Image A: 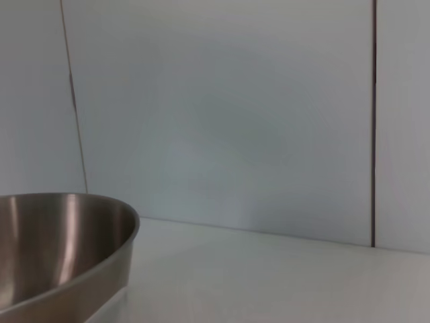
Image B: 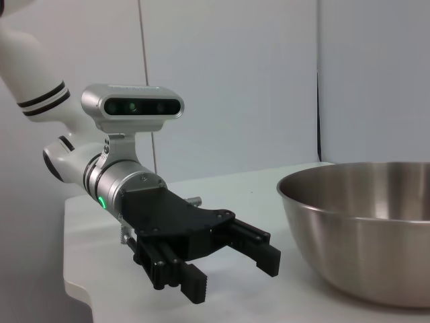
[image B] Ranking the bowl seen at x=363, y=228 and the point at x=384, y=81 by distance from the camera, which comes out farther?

Given the bowl seen at x=363, y=228 and the point at x=384, y=81, the farther one from the lens is the point at x=384, y=81.

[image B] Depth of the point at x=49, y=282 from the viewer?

The point at x=49, y=282 sits 85.3 centimeters from the camera.

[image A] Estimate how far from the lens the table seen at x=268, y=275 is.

The table seen at x=268, y=275 appears at a camera distance of 37.4 centimeters.

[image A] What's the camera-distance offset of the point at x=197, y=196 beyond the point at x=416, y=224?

How much farther the point at x=197, y=196 is than the point at x=416, y=224 from the camera: 11.8 centimeters.

